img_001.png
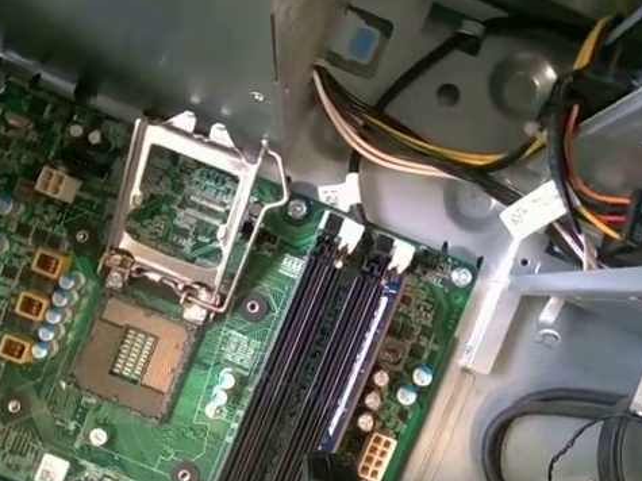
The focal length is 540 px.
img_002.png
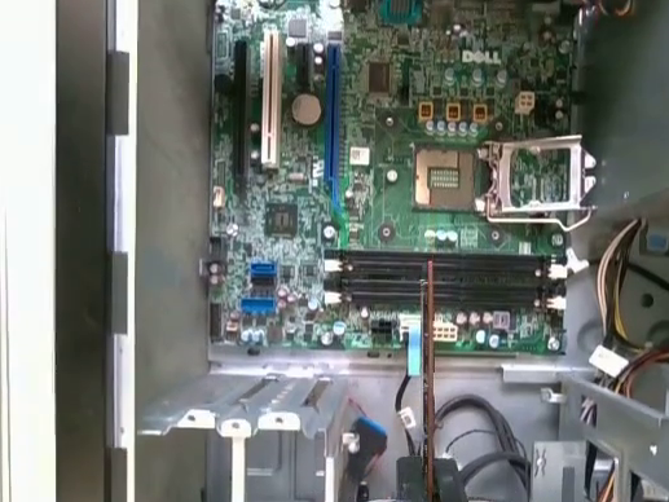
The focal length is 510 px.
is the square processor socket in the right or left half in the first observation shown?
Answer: Left.
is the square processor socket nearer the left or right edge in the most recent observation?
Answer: Right.
